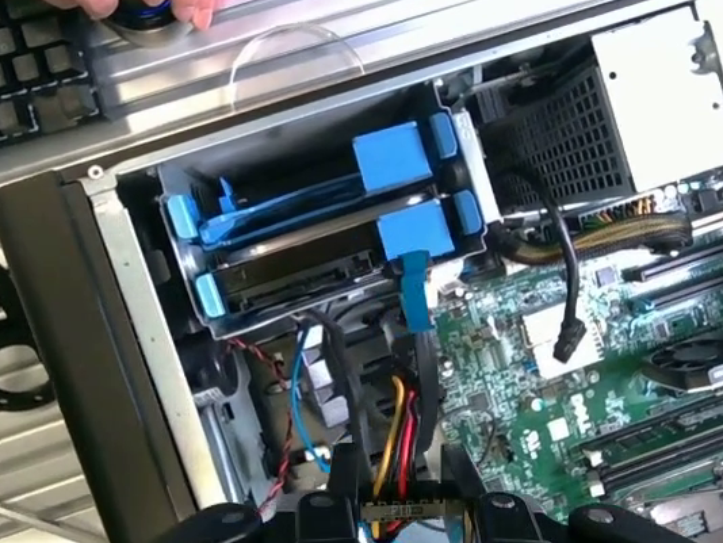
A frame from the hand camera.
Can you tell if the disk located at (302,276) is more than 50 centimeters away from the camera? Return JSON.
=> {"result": false}
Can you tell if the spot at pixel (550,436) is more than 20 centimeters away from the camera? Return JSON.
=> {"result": true}
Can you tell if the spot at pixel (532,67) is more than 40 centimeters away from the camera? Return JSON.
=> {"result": false}
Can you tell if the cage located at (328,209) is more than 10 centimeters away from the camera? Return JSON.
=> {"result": true}
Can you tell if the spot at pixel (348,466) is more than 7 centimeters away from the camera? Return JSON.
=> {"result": true}
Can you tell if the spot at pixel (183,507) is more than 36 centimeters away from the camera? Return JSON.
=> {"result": false}
